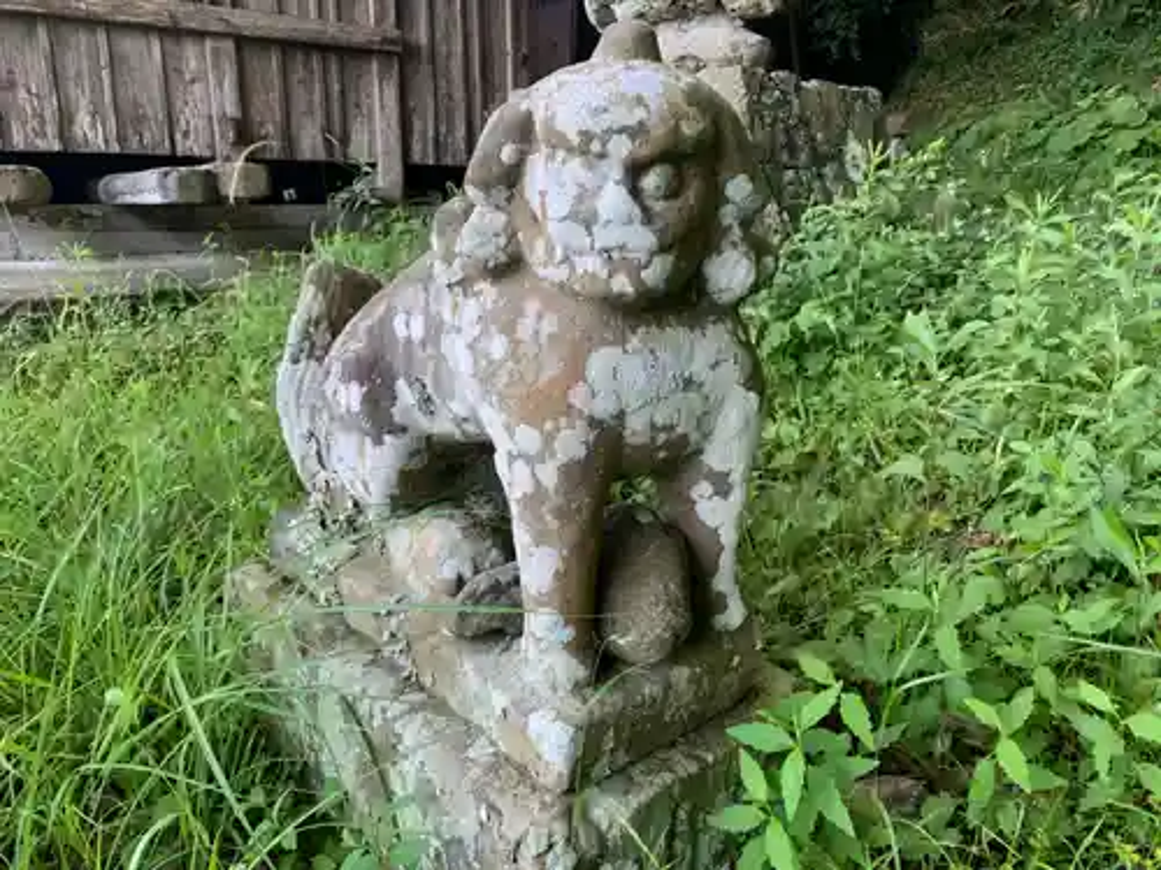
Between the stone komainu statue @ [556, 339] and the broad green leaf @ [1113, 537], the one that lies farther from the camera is the broad green leaf.
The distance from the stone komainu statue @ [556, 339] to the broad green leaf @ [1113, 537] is sixty-five centimetres.
